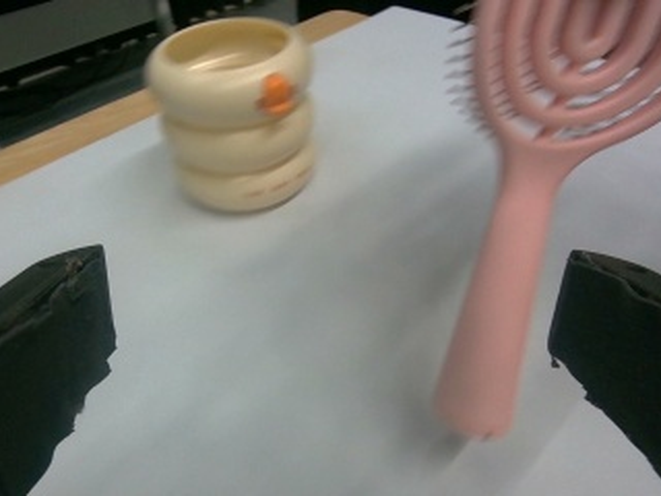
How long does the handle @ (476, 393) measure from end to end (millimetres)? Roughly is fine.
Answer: 96
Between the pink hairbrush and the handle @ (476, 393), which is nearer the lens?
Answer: pink hairbrush
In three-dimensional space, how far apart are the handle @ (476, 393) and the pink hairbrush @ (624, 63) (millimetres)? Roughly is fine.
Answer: 115
